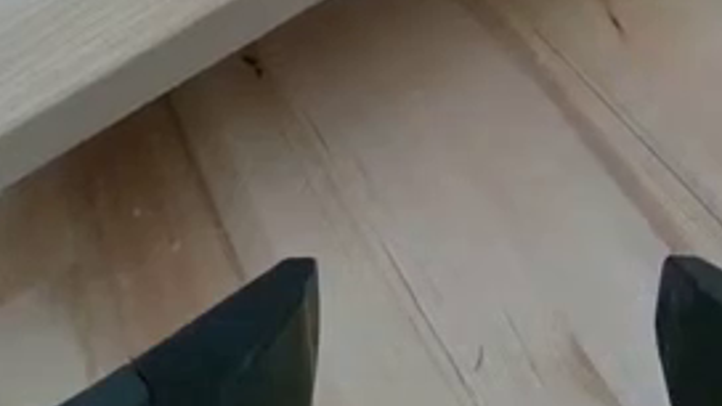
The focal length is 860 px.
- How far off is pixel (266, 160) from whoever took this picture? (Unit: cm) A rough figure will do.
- approx. 21 cm
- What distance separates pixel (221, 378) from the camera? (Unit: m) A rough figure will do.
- approx. 0.07 m
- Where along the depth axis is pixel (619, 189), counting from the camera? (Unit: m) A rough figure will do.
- approx. 0.17 m
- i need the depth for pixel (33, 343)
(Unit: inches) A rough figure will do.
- approx. 8 in
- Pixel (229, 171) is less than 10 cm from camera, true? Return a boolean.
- false
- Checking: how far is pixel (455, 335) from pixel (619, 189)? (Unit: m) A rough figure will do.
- approx. 0.05 m
